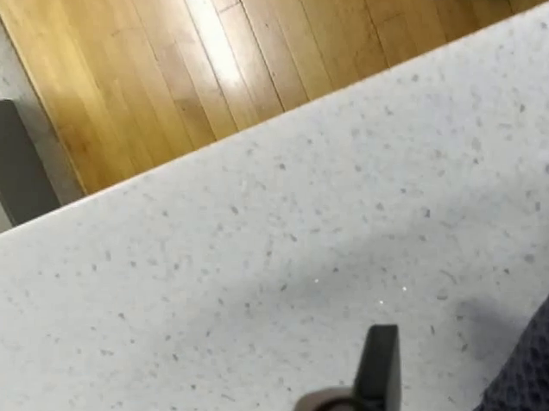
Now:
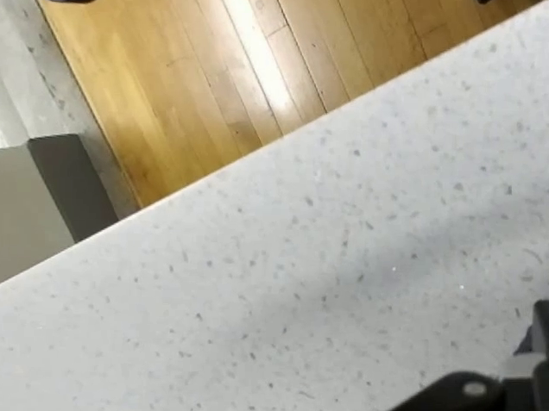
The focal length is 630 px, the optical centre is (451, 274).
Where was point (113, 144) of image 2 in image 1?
[51, 113]
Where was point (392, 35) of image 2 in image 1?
[347, 21]
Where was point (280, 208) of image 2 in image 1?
[206, 215]
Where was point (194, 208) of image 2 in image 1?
[118, 208]
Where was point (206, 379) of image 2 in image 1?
[128, 378]
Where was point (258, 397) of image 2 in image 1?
[180, 398]
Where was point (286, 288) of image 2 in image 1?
[210, 293]
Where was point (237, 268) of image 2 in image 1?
[161, 270]
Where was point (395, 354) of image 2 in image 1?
[316, 362]
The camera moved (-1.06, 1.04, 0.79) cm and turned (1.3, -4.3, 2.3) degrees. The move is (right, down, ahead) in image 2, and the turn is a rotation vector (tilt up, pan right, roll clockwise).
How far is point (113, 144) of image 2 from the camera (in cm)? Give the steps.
Match in image 1: (51, 113)
Lens distortion: small
With the camera's turn undone = (51, 113) rotated by (-1.3, 4.3, -2.3) degrees = (111, 149)
Shift in y = 149 - 144 = 5 px, too small to triangulate
Estimated depth ≈ 148.8 cm
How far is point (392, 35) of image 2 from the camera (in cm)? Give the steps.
Match in image 1: (347, 21)
Lens distortion: small
With the camera's turn undone = (347, 21) rotated by (-1.3, 4.3, -2.3) degrees = (386, 43)
Shift in y = 43 - 35 = 8 px, too small to triangulate
Estimated depth ≈ 112.3 cm
